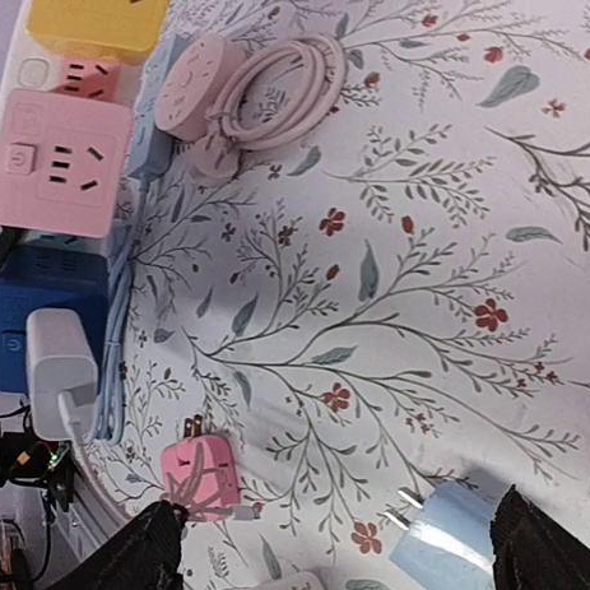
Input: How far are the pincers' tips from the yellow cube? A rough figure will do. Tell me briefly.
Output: The separation between the fingertips and the yellow cube measures 19 centimetres.
